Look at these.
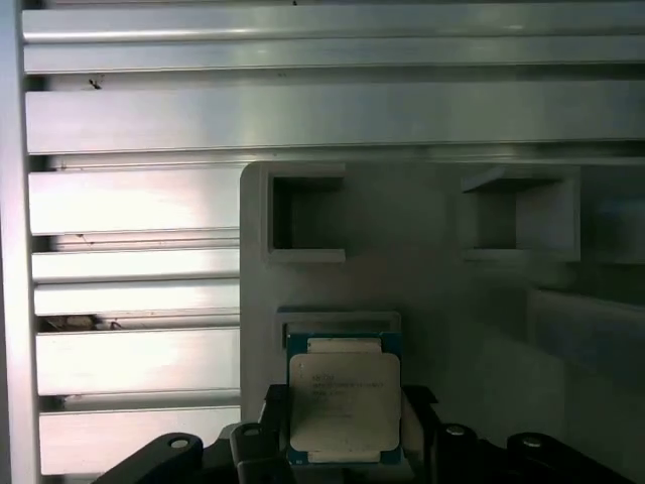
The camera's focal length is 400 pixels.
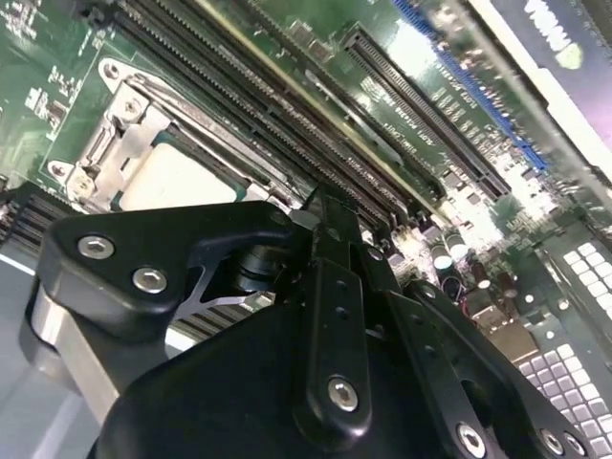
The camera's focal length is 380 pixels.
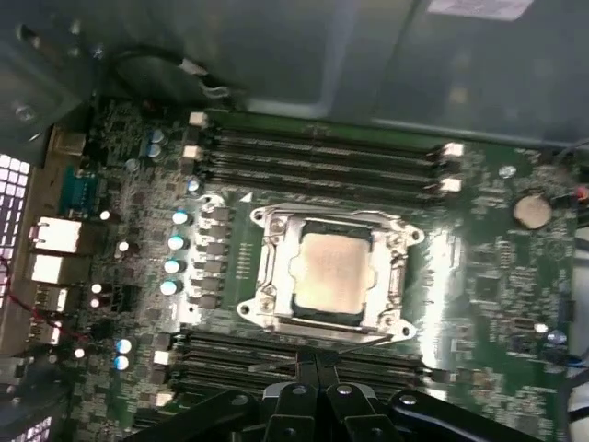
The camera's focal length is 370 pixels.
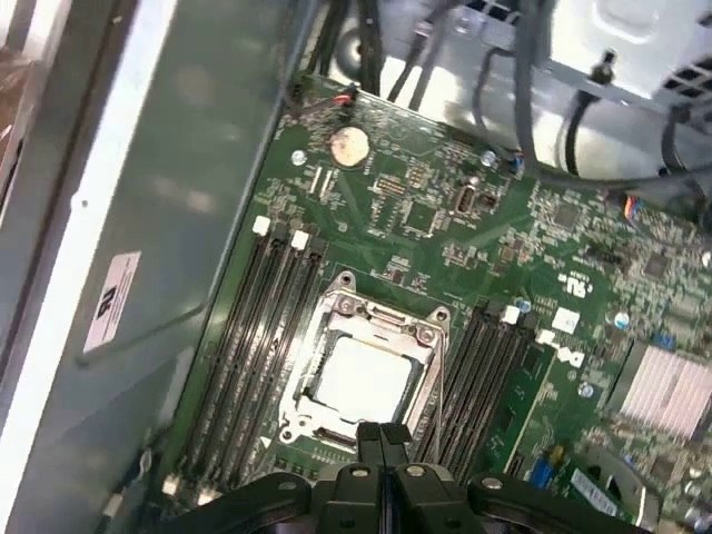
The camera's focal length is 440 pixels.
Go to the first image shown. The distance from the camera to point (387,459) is 15.3 centimeters.
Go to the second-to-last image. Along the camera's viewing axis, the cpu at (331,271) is 21.1 centimeters out.
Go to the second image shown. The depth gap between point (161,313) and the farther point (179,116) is 8.0 centimeters.
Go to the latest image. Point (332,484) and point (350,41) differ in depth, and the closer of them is point (332,484).
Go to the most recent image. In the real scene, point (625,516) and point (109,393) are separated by 21.5 centimeters, point to point.
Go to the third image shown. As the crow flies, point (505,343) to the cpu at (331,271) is 11.2 centimeters.
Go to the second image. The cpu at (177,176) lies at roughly 16.1 centimeters from the camera.
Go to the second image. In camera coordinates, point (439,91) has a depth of 14.2 centimeters.
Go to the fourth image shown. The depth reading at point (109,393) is 15.4 centimeters.
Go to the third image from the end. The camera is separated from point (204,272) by 9.4 centimeters.
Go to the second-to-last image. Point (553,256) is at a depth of 21.8 centimeters.
